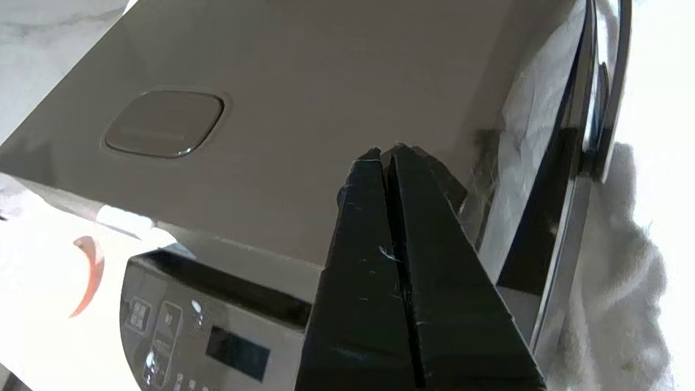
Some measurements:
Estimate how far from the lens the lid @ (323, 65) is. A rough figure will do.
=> 197 millimeters
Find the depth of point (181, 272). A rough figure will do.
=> 283 millimeters
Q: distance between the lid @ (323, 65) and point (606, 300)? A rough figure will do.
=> 268 millimeters
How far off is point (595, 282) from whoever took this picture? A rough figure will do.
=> 336 millimeters
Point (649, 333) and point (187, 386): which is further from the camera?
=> point (649, 333)
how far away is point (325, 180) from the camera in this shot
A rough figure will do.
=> 165 millimeters
